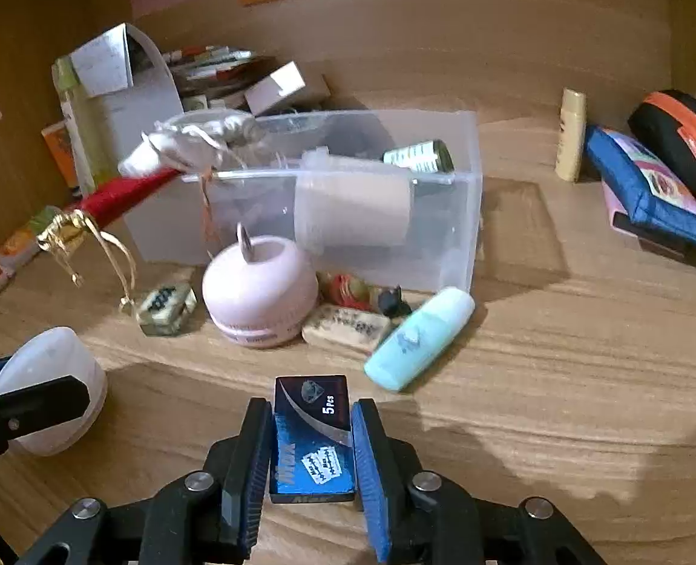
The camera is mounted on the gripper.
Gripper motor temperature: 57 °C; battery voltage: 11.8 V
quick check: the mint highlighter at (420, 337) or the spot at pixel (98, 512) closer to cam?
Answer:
The spot at pixel (98, 512).
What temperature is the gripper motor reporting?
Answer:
The gripper motor is reporting 57 °C.
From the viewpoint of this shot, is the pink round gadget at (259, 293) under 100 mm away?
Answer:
No.
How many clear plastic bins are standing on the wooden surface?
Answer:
There is one clear plastic bin.
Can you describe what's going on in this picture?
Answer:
A black two-fingered gripper is positioned around a small dark blue box on a wood-grain surface. Behind it are a clear plastic bin with a few things inside, a round pink object, a turquoise tube-like item and other small odds and ends. Pouches sit off to the right, and a stack of papers and other clutter is at the back left.
